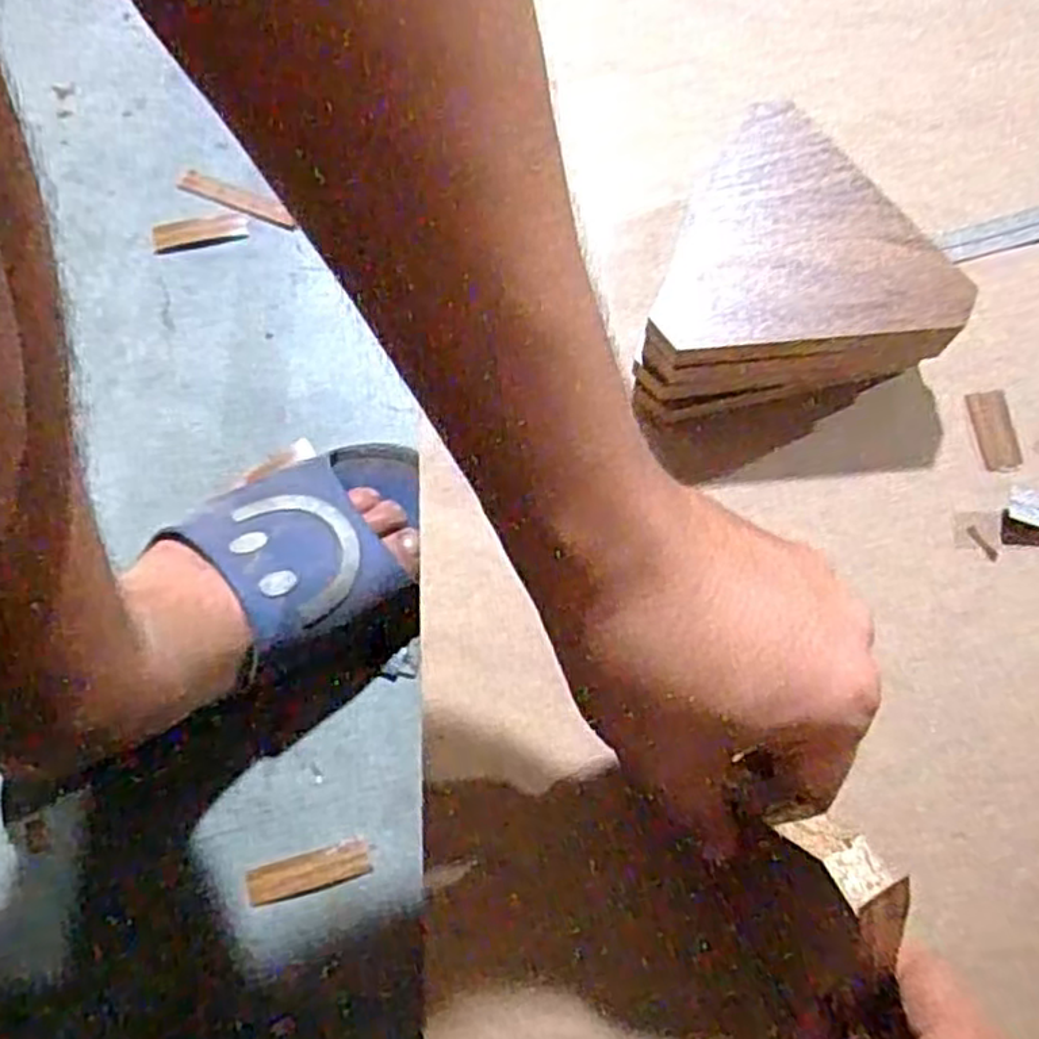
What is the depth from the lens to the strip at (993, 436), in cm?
44.4
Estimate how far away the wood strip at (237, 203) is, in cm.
63.2
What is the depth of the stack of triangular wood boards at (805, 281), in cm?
44.1
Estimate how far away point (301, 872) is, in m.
0.49
